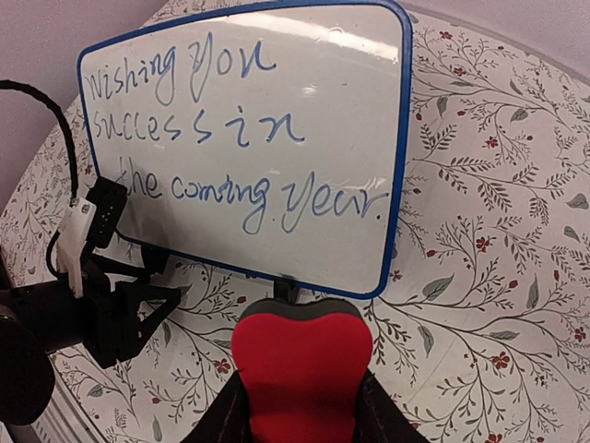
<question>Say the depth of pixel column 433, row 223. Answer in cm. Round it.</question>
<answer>27</answer>
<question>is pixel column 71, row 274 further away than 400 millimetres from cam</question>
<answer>No</answer>
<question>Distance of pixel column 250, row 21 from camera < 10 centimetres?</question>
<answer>No</answer>
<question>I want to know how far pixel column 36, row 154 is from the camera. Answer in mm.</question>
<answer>488</answer>
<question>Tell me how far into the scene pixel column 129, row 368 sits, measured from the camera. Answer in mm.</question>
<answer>284</answer>
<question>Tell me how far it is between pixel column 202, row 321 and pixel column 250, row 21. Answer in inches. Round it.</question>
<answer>10</answer>
